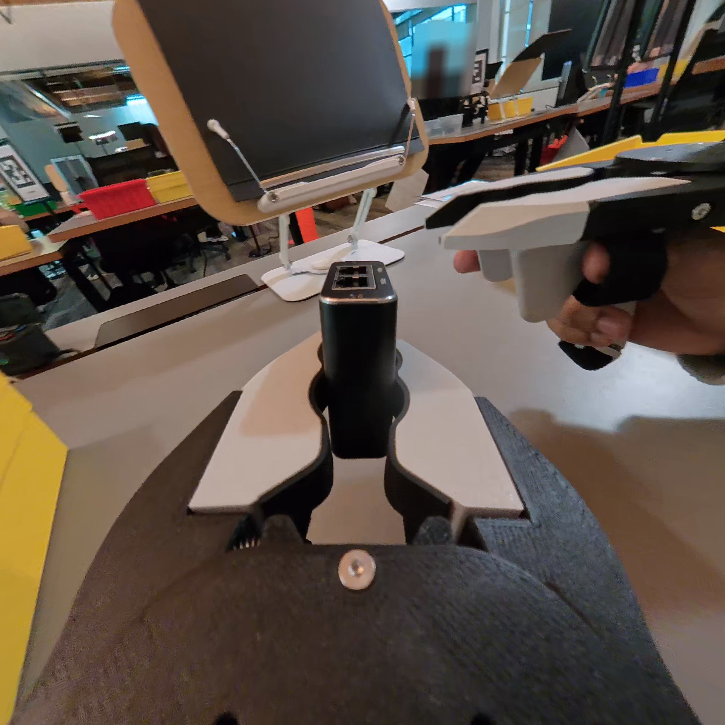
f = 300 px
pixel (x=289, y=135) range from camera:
36.5 centimetres.
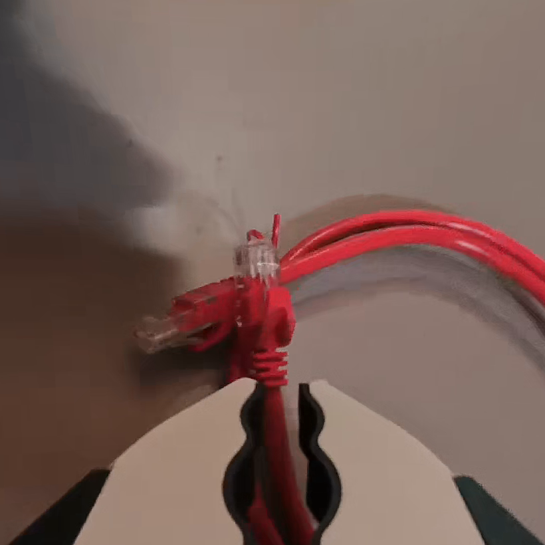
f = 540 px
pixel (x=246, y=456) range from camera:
9.8 centimetres.
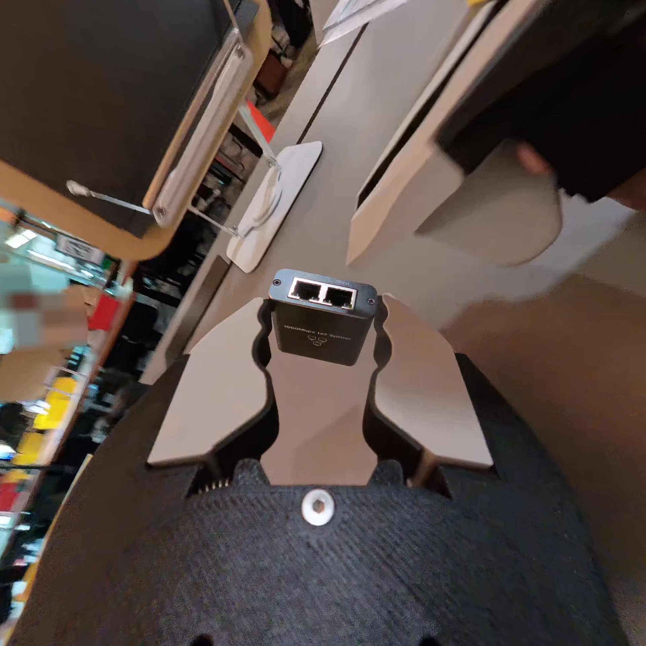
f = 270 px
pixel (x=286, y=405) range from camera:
26.0 centimetres.
